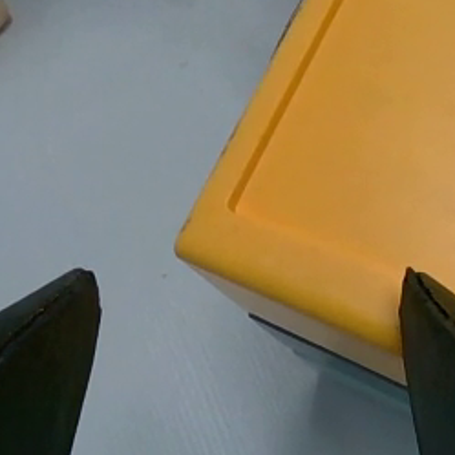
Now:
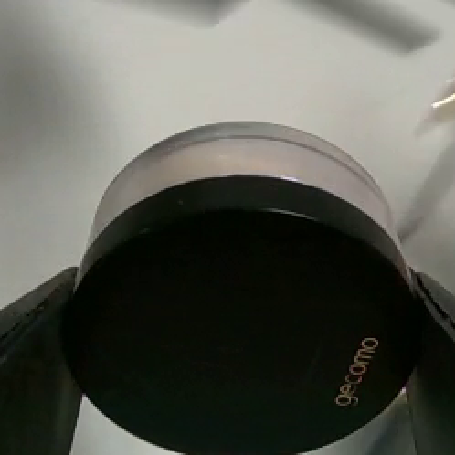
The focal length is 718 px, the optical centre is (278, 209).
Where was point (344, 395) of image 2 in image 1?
moved
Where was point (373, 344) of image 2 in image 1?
moved
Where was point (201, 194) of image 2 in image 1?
moved
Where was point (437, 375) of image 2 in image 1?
on the gripper
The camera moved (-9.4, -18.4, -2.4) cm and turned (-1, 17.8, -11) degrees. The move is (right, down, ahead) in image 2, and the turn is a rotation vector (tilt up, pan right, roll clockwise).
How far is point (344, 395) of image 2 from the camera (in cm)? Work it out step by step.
Match in image 1: it moved, so can't triangulate
Depth ≈ 13.2 cm
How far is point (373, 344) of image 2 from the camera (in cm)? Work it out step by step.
Match in image 1: it moved, so can't triangulate
Depth ≈ 12.7 cm
